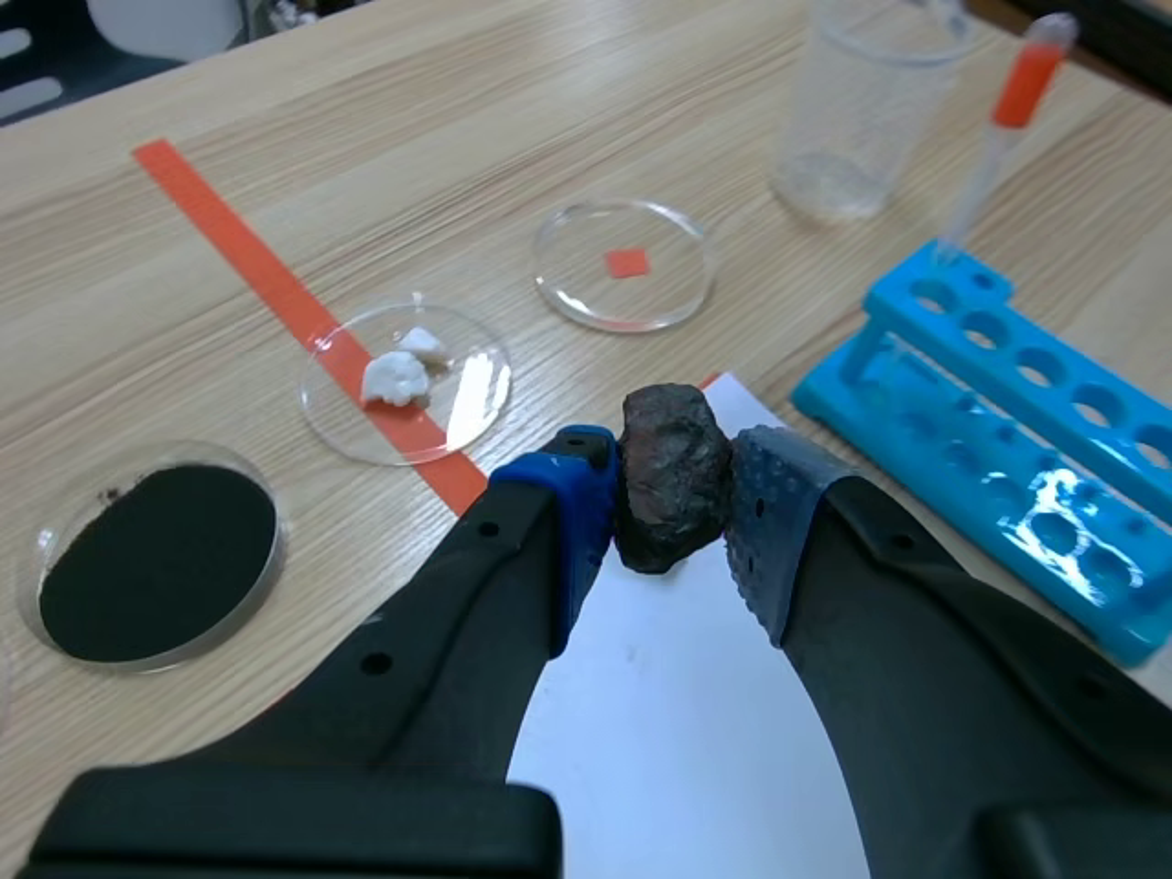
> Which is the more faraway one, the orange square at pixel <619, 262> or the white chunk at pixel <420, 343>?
The orange square
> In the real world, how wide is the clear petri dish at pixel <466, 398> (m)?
Approx. 0.09 m
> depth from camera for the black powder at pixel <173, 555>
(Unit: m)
Approx. 0.26 m
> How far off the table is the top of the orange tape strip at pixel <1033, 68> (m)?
Approx. 0.15 m
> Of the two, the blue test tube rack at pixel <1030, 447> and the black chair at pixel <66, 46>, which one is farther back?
The black chair
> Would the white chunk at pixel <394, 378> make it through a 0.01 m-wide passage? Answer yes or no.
No
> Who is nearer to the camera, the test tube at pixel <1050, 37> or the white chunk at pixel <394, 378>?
The test tube
